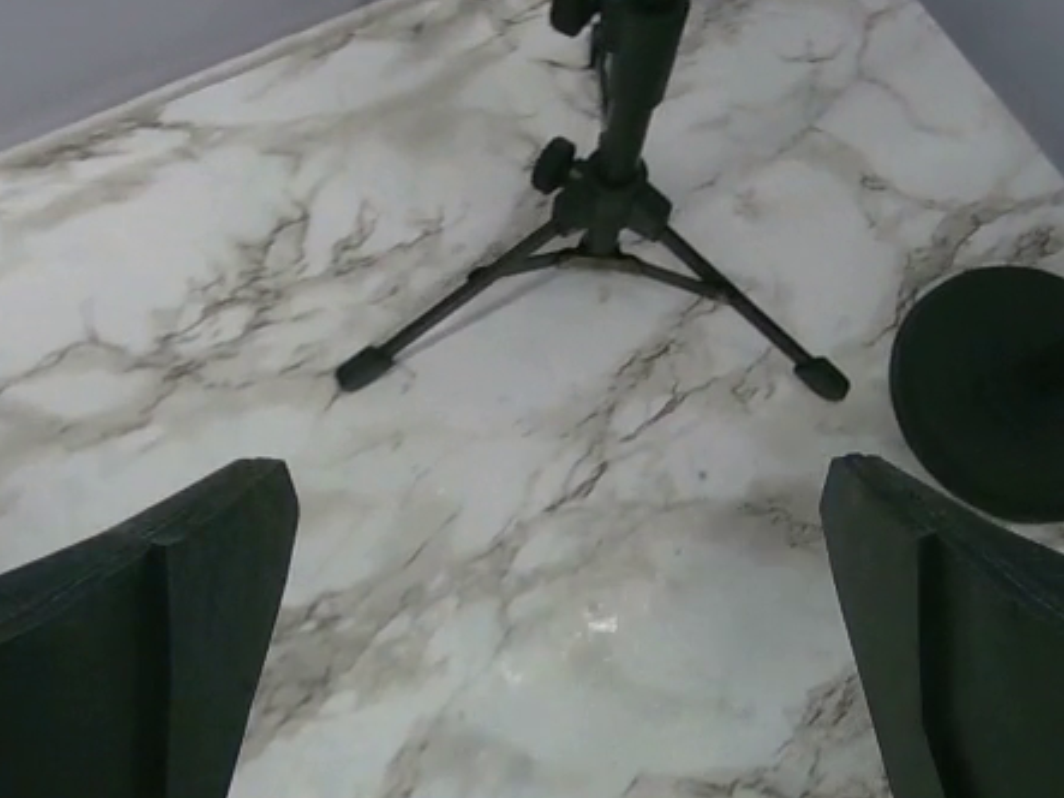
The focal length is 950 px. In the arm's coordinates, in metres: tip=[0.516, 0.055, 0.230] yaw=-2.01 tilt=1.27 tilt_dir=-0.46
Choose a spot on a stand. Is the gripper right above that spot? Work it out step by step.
Stand: pixel (601, 191)
Where the gripper would land: (536, 639)
Offset right in the image ≈ 0.019 m
Offset up in the image ≈ 0.140 m
Image right, in the arm's axes = (cos(yaw), sin(yaw)) = (cos(-2.01), sin(-2.01)) = (-0.425, -0.905)
Image up, in the arm's axes = (-sin(yaw), cos(yaw)) = (0.905, -0.425)
Move = offset right × image right + offset up × image up = 0.019 × (-0.425, -0.905) + 0.140 × (0.905, -0.425) = (0.119, -0.077) m
New position = tip + move = (0.516, 0.055) + (0.119, -0.077) = (0.635, -0.022) m
Distance to move = √(0.119² + (-0.077)²) = 0.142 m
Lined up (within 0.02 m)? 0.142 ≥ 0.02, so no
